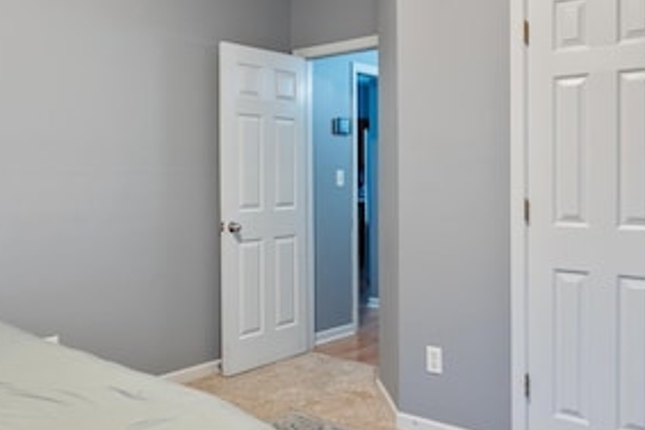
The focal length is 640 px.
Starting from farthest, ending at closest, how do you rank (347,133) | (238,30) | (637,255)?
(347,133) → (238,30) → (637,255)

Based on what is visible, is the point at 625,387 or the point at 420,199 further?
the point at 420,199

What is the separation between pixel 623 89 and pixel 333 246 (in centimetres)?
284

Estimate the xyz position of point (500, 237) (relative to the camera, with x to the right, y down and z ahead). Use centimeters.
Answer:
(75, 9, 275)

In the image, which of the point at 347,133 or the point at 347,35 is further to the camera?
the point at 347,133

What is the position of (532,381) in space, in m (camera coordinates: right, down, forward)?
(0.86, 0.68, 2.70)

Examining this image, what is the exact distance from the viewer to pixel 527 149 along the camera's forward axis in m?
2.63

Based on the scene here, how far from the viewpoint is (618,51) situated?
2391 millimetres

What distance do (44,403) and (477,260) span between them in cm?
183

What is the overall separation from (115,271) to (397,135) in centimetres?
168

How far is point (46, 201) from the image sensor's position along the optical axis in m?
3.16

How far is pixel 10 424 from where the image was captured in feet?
5.08

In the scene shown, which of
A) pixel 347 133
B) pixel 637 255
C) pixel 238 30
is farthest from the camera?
pixel 347 133

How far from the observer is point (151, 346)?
3653 millimetres

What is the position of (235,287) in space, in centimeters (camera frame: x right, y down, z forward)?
(-53, 43, 392)

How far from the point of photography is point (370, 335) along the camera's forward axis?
16.4 feet

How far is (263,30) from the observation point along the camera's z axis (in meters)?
4.19

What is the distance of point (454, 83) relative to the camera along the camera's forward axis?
2.84 m

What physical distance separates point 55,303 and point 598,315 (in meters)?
2.50

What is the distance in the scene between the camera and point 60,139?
10.5ft

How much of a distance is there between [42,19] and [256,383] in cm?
230

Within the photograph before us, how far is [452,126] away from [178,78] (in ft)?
5.62

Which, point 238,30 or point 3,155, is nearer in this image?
point 3,155
